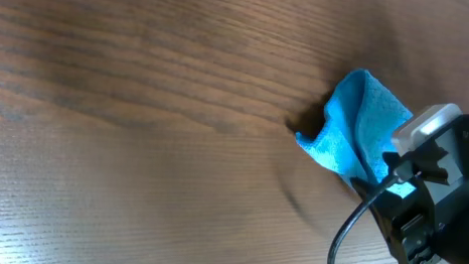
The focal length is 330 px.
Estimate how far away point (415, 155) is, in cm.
21.8
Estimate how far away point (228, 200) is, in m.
0.308
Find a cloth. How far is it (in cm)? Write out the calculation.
Location: (366, 113)
Endpoints: (329, 169), (392, 93)
Apparent size = √((392 − 329)² + (169 − 93)²) = 99 px
Actual size ≈ 10.6 cm
Distance = focal length × actual size / apparent size = 330 × 10.6 / 99 = 35.3 cm
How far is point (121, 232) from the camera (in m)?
0.266
